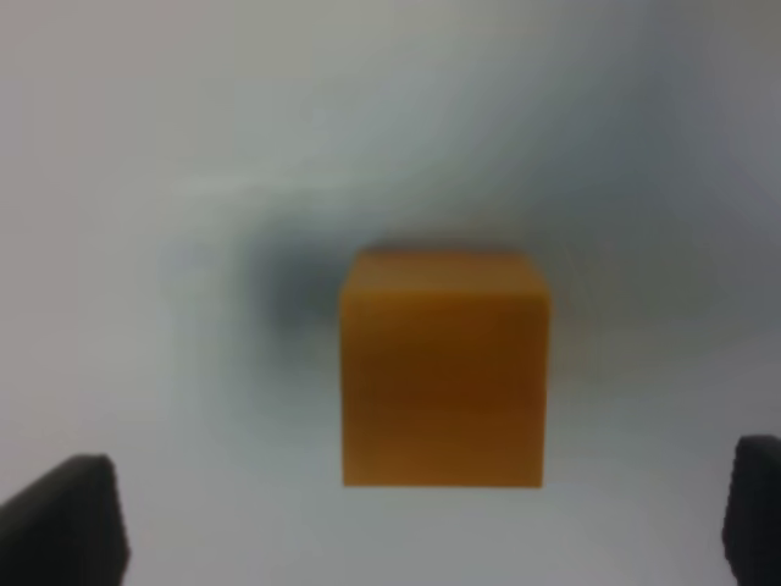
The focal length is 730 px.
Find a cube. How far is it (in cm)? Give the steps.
Pixel: (443, 365)
Edge pixels: (340, 367), (546, 369)
Span in pixels = sqrt((546 - 340)^2 + (369 - 367)^2) = 206 px
Physical span: about 3.8 cm
Distance from the camera = focal length * physical span / span in pixels = 730 * 3.8 / 206 = 13.5 cm
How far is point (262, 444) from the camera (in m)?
0.180
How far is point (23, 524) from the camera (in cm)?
9.4
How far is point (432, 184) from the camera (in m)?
0.167
